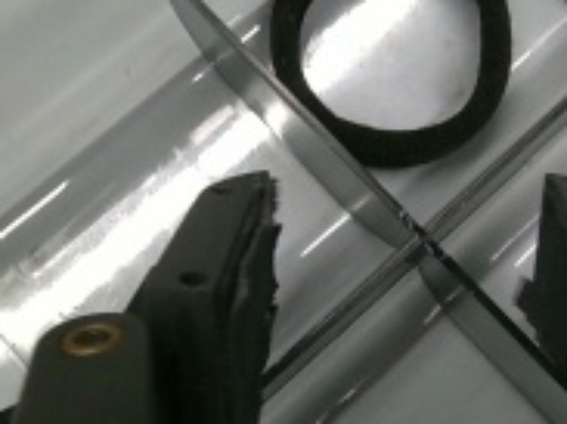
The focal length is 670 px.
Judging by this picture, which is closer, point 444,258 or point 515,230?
point 444,258

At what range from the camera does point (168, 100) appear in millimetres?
128

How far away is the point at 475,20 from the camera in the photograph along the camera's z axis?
12.5 centimetres

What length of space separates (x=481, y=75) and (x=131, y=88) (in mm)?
64

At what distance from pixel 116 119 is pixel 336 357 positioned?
0.059 metres

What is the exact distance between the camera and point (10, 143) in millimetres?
129

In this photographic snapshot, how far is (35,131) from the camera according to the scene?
0.129 meters

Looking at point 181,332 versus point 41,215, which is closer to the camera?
point 181,332

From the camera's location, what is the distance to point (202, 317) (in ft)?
0.207

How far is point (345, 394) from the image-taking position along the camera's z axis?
112 mm

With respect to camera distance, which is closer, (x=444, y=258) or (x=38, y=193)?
(x=444, y=258)

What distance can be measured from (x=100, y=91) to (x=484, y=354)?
3.32 inches

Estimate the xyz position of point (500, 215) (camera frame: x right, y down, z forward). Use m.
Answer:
(0.039, 0.001, 0.117)

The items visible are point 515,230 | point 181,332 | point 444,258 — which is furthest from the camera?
point 515,230

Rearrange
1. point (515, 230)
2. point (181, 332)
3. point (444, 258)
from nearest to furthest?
point (181, 332) < point (444, 258) < point (515, 230)

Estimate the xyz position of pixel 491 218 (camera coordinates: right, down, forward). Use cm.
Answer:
(3.7, 0.1, 11.7)

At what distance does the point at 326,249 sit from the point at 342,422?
0.030 m

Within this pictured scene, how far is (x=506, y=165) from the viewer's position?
114mm

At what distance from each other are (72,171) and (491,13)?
0.081m

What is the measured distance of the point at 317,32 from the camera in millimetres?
128

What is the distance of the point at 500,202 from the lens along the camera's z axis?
0.385 feet

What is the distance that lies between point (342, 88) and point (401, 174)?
0.020 meters

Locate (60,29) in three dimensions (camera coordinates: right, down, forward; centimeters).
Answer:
(-4.2, -3.5, 13.4)
